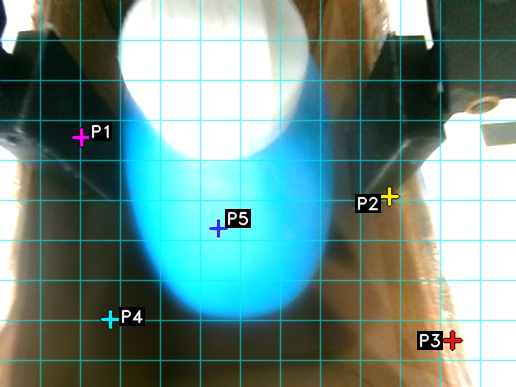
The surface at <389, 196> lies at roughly 8.4 centimeters from the camera.
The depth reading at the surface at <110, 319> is 12.7 centimeters.
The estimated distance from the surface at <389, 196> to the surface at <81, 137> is 7.4 centimeters.
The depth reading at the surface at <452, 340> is 7.5 centimeters.
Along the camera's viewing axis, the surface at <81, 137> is 8.2 centimeters out.
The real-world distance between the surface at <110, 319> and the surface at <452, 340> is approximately 11.0 centimeters.
